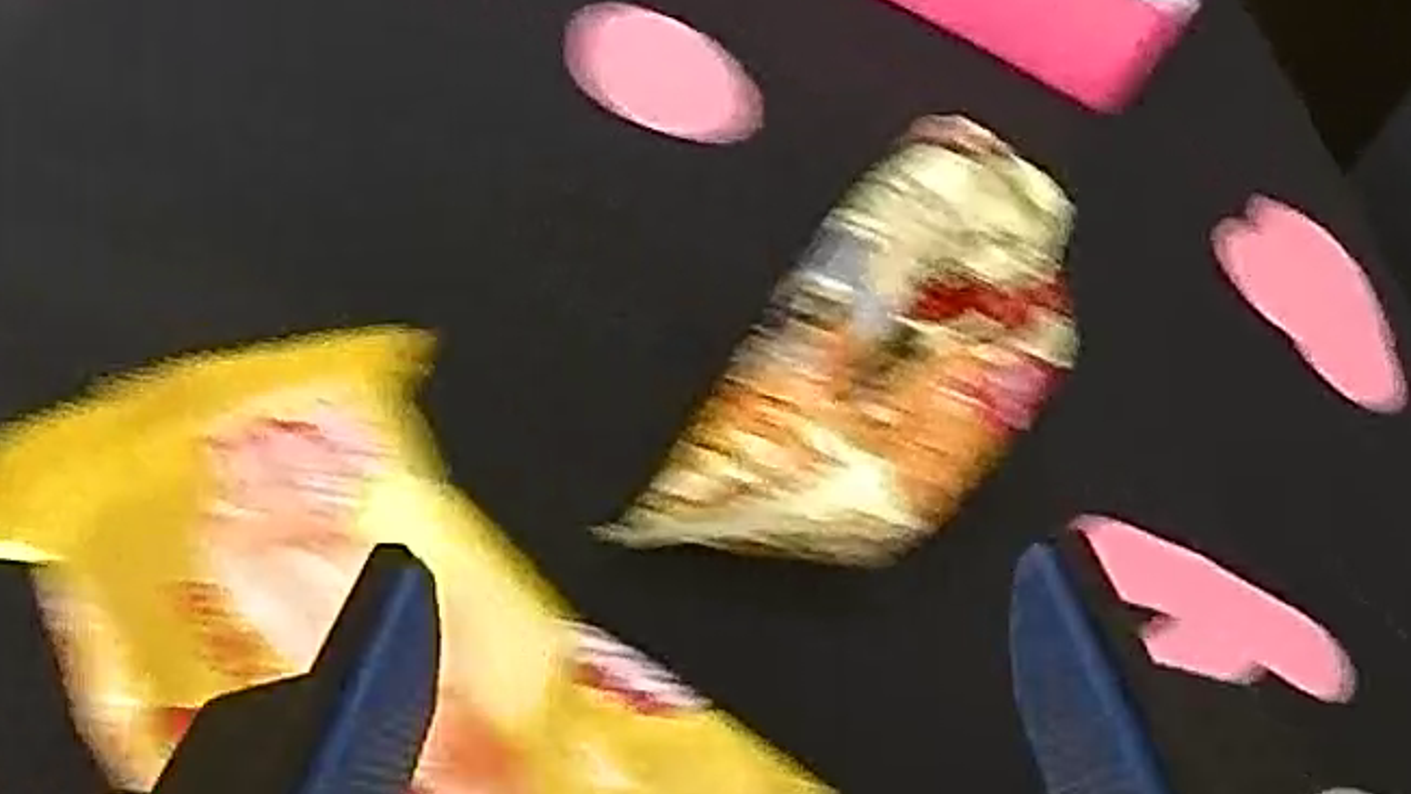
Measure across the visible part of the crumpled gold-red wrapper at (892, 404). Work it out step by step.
Real size ≈ 4.9 cm
Edge pixels: (764, 312), (988, 472)
Apparent size = sqrt((988 - 764)^2 + (472 - 312)^2) = 275 px
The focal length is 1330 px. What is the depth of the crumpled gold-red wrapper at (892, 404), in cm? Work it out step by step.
Depth = focal length * real size / apparent size = 1330 * 4.9 / 275 = 23.7 cm
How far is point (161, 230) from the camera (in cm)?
22.2
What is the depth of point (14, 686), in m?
0.160
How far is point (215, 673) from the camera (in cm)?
15.9
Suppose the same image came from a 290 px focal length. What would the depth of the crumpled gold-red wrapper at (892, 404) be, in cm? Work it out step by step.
Depth = focal length * real size / apparent size = 290 * 4.9 / 275 = 5.2 cm
